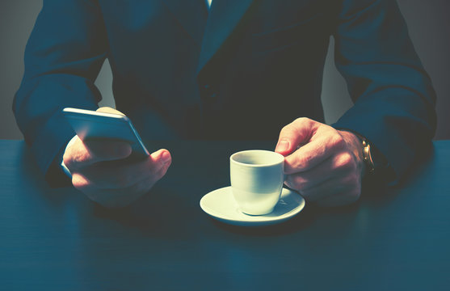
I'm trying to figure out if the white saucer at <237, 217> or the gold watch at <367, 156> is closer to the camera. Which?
the white saucer
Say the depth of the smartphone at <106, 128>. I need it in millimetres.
~553 mm
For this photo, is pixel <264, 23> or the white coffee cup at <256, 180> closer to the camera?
the white coffee cup at <256, 180>
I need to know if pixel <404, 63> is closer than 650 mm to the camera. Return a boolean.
false
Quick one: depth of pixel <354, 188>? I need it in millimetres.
~659 mm
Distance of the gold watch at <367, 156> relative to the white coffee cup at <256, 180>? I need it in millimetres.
~212 mm
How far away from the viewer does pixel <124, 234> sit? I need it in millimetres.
~600 mm
